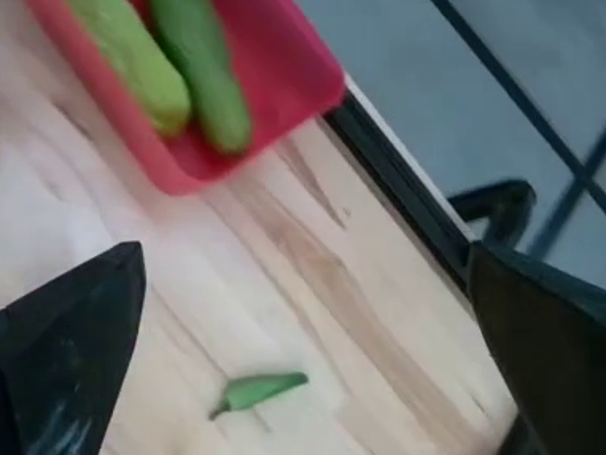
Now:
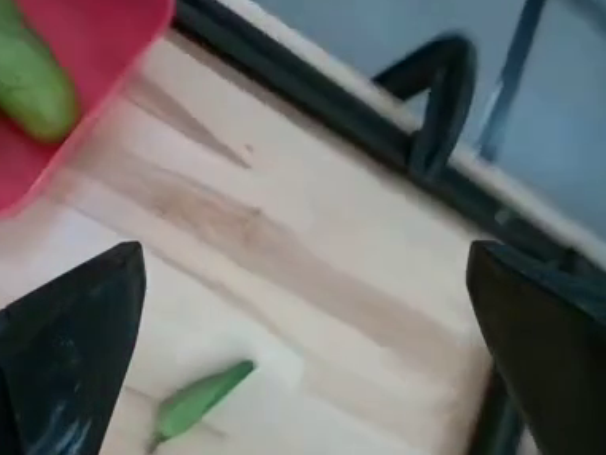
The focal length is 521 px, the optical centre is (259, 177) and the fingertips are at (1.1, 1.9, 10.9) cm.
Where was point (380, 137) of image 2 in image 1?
[446, 239]
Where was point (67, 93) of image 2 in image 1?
[248, 127]
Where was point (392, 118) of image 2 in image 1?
[459, 227]
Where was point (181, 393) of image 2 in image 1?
[246, 378]
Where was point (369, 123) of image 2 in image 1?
[442, 225]
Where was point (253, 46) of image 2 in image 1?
[378, 147]
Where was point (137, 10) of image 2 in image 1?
[313, 91]
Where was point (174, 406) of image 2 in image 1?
[238, 386]
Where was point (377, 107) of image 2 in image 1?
[450, 216]
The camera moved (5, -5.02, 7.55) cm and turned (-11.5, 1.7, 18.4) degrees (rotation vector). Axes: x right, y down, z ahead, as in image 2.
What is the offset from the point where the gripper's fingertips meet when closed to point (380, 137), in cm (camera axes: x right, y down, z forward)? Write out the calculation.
Same point in image 1: (446, 239)
Lens distortion: small
Without the rotation = (446, 239) rotated by (11.5, -1.7, -18.4) degrees = (424, 76)
Shift in y = 76 − 137 = -61 px
Pixels from centre = 76 − 177 = -101 px
Depth = (focal length × move down − pixels from centre × move ahead) ÷ shift = (521 × (-5.02) − (-101) × 7.55) ÷ (-61) = (-2615.42 − (-762.55)) ÷ (-61) = -1852.87 ÷ (-61) = 30.4 cm
Right of the camera = (x − centre x) × depth ÷ focal length = (380 − 259) × 30.4 ÷ 521 = 7.1 cm
Down from the camera = (y − centre y) × depth ÷ focal length = (137 − 177) × 30.4 ÷ 521 = -2.3 cm
From the fingertips = (right, down, depth) − fingertips = (7.1, -2.3, 30.4) − (1.1, 1.9, 10.9) = (6.0, -4.2, 19.5) cm
Between the fingers? no
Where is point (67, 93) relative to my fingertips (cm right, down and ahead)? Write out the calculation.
Same point in image 1: (248, 127)
Lens distortion: small
Without the rotation = (248, 127) rotated by (11.5, -1.7, -18.4) degrees = (199, 29)
Shift in x = 199 − 67 = 132 px
Pixels from centre = 199 − 259 = -60 px
Depth = (focal length × move right − pixels from centre × move ahead) ÷ shift = (521 × 5 − (-60) × 7.55) ÷ 132 = (2605 − (-453)) ÷ 132 = 3058 ÷ 132 = 23.2 cm
Right of the camera = (x − centre x) × depth ÷ focal length = (67 − 259) × 23.2 ÷ 521 = -8.5 cm
Down from the camera = (y − centre y) × depth ÷ focal length = (93 − 177) × 23.2 ÷ 521 = -3.7 cm
From the fingertips = (right, down, depth) − fingertips = (-8.5, -3.7, 23.2) − (1.1, 1.9, 10.9) = (-9.6, -5.6, 12.3) cm
Between the fingers? no
